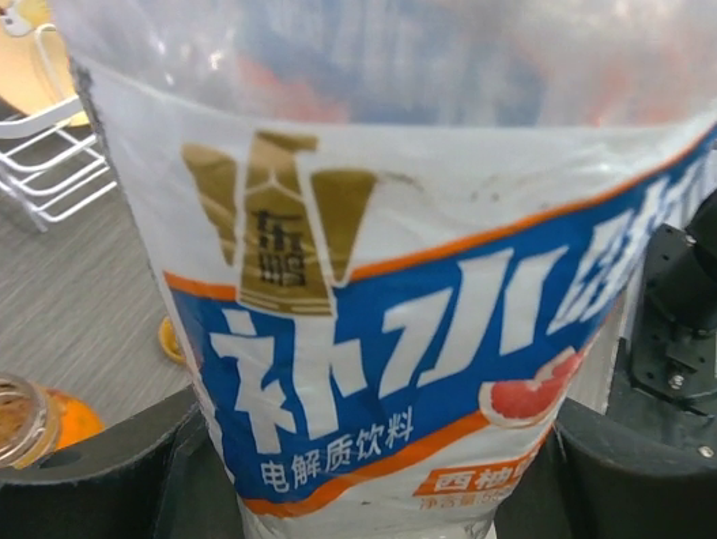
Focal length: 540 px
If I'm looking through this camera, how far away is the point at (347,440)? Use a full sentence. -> The estimated depth of the point at (347,440) from the camera is 6.9 cm.
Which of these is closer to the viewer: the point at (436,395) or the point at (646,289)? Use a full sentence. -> In the depth comparison of the point at (436,395) and the point at (646,289), the closer one is the point at (436,395).
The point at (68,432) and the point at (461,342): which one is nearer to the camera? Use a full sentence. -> In the comparison between the point at (68,432) and the point at (461,342), the closer to the camera is the point at (461,342).
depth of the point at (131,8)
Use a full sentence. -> The range from the camera to the point at (131,8) is 4.5 cm.
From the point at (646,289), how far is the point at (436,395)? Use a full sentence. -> The distance separating the point at (646,289) and the point at (436,395) is roughly 45.8 cm.
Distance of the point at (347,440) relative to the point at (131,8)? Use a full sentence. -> Measured in 3D, the distance from the point at (131,8) to the point at (347,440) is 5.3 cm.
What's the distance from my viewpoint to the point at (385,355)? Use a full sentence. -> The range from the camera to the point at (385,355) is 6.0 cm.
